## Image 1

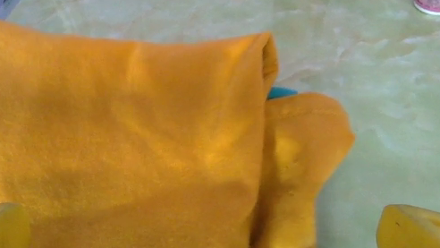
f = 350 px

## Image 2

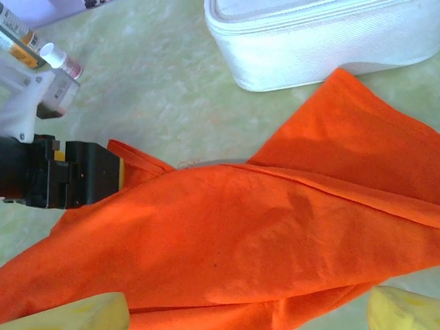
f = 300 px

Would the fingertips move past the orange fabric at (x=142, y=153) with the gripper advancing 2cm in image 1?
no
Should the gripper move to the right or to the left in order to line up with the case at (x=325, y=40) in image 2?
right
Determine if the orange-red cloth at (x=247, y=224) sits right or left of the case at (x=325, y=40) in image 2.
left
